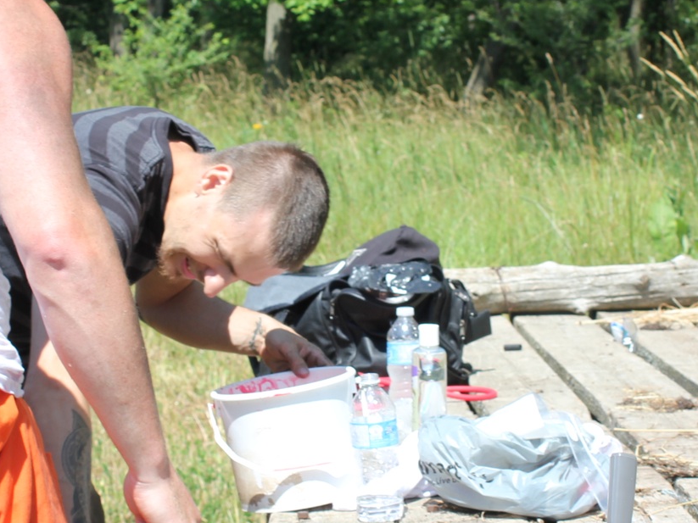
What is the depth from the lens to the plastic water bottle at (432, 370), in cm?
382.0
